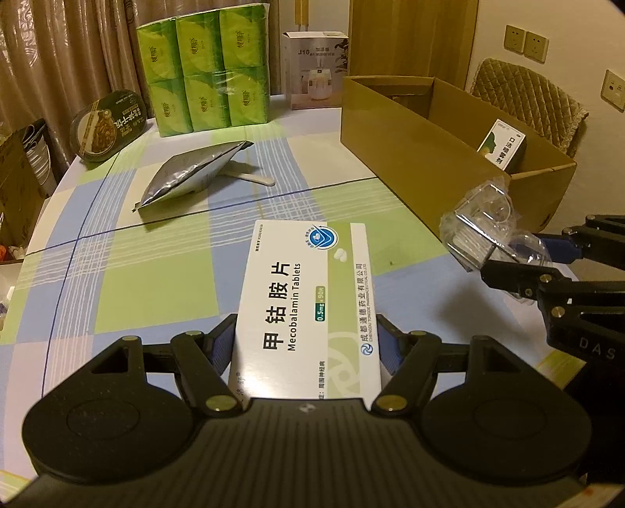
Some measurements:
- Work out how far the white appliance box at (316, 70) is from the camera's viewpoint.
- 56.6 centimetres.
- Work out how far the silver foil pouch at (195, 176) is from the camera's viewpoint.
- 36.8 centimetres.
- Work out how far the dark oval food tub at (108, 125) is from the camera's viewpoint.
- 47.6 centimetres.
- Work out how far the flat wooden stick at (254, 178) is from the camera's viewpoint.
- 42.3 centimetres.
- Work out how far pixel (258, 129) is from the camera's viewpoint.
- 55.6 centimetres.
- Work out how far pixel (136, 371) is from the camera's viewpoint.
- 6.9 centimetres.
